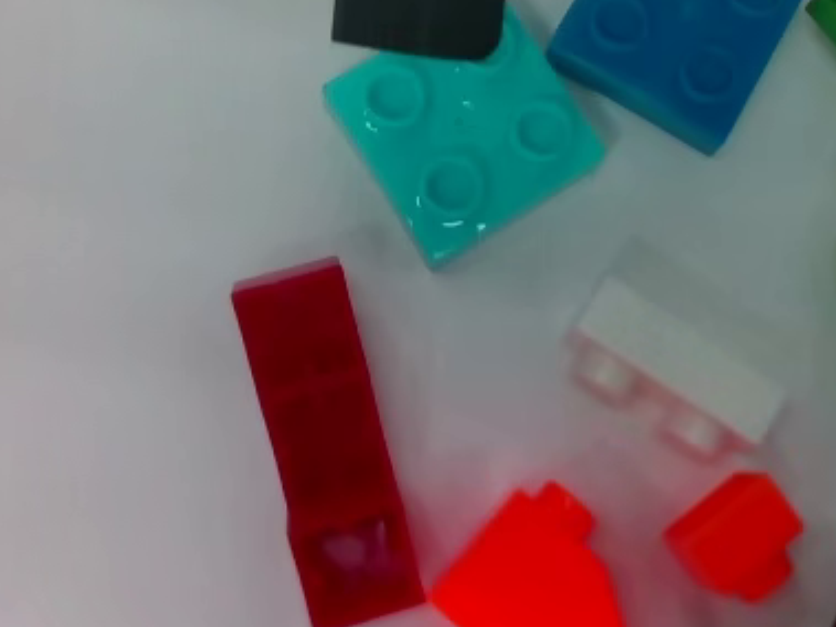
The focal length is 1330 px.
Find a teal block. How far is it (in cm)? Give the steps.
Position in the image: (464, 146)
Edges: (378, 178), (549, 68)
Size in the image = √((549 − 378)² + (178 − 68)²) = 203 px
Actual size ≈ 3.0 cm
Distance from the camera = focal length × actual size ÷ size in the image = 1330 × 3.0 ÷ 203 = 19.7 cm
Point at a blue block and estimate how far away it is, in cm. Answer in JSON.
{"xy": [680, 18], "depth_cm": 20.6}
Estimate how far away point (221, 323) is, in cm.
19.5
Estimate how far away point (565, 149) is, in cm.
20.0
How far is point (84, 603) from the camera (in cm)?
18.3
